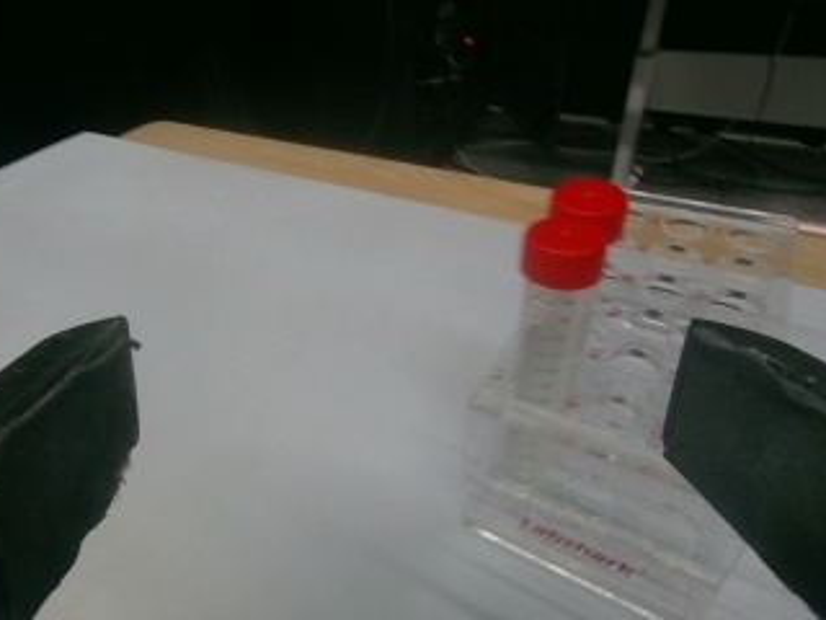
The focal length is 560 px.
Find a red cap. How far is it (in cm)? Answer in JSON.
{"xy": [566, 244], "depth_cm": 13.9}
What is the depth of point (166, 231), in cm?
43.1
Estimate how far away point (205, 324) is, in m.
0.336
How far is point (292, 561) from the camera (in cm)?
21.4
